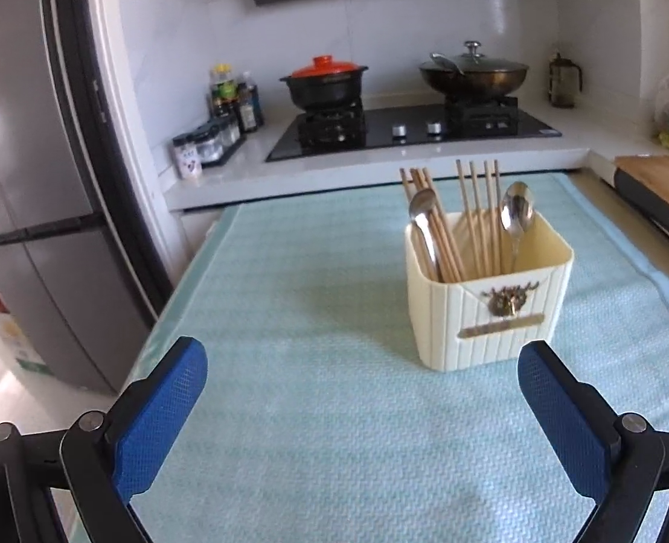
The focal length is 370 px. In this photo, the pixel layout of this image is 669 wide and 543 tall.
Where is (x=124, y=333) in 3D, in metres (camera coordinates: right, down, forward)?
(-0.664, 0.208, 1.038)

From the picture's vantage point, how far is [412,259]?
36.2 centimetres

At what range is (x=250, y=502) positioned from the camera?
293mm

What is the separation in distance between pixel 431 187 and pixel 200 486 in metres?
0.397

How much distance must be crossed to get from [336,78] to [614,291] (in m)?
0.796

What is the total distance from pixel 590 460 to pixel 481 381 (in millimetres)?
326

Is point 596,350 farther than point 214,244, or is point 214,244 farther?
point 214,244

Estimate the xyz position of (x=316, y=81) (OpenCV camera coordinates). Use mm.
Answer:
(-53, -482, 866)

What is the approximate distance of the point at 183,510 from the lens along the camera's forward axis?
0.285 metres

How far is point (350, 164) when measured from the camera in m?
0.766

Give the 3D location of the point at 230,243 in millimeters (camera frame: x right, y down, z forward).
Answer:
(-196, -50, 680)

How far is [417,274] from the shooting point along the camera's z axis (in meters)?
0.344

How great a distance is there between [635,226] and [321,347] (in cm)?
59.0

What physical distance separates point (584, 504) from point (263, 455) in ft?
0.996

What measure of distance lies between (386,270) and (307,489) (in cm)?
33.5

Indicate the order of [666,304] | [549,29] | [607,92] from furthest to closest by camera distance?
[549,29], [607,92], [666,304]

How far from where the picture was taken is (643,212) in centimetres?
51.5

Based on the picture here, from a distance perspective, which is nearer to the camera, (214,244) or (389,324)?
(389,324)

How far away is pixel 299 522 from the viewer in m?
0.273

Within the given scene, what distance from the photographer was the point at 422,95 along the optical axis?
115.5cm

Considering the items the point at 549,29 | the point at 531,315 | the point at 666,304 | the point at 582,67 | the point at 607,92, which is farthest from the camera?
the point at 549,29

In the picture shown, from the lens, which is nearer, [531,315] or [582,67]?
[531,315]

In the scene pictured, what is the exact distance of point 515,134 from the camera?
0.792 meters
